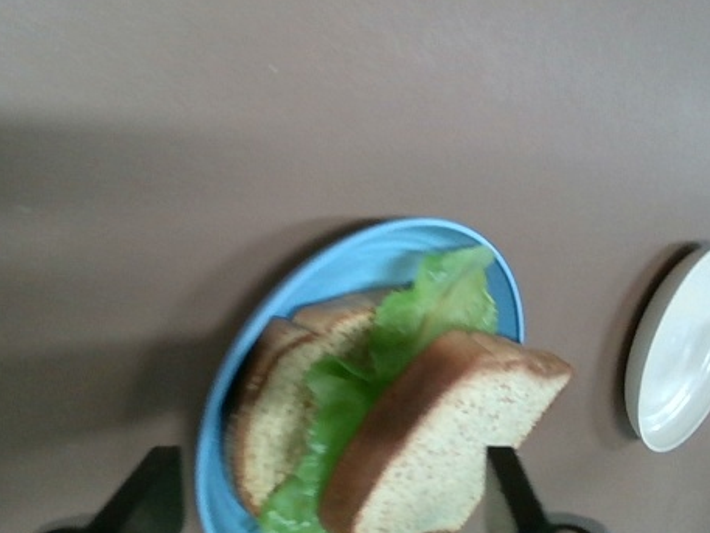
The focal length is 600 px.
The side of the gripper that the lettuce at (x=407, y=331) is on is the right.
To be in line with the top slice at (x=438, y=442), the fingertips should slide 35 mm right.
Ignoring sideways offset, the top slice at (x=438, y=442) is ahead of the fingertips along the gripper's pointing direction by 60 mm.
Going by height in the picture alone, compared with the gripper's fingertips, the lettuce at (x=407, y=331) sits higher.
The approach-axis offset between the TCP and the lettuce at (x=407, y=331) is 118 mm.
